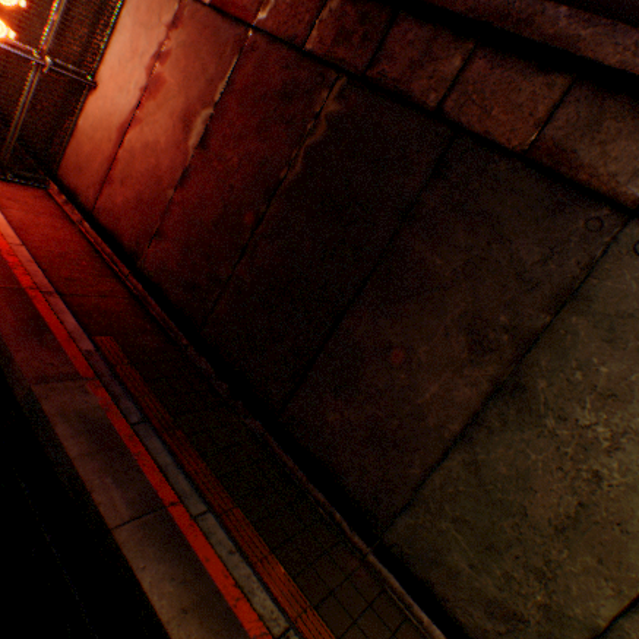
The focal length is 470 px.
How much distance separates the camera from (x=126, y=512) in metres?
4.76

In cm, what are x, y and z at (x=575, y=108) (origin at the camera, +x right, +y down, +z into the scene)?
(262, -217, 466)

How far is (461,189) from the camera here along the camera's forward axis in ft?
17.5

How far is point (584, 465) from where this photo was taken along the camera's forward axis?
478cm

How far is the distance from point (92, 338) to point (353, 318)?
12.1ft

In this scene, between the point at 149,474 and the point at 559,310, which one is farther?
the point at 149,474

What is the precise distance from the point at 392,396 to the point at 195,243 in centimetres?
419

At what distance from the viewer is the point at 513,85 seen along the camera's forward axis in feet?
16.3

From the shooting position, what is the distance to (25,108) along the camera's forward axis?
888 centimetres

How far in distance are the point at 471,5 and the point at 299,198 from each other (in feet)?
10.3

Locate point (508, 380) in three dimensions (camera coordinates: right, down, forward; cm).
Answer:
(202, 64, 514)

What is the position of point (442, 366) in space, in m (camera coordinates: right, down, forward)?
(1.42, 0.52, 5.53)

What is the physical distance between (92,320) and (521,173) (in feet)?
20.3

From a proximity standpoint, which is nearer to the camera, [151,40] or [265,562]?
[265,562]

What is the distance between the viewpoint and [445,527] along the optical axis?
18.2ft

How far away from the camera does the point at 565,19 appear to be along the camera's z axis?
14.9 feet

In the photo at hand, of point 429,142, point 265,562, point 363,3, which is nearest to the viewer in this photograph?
point 265,562

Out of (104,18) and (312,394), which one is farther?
(104,18)

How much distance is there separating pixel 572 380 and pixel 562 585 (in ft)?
6.62

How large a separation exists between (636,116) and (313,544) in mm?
5681

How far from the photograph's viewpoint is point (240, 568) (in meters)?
4.93

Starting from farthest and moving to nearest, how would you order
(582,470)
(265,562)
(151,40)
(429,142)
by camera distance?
(151,40) → (429,142) → (265,562) → (582,470)

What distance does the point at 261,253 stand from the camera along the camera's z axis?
6.98 m
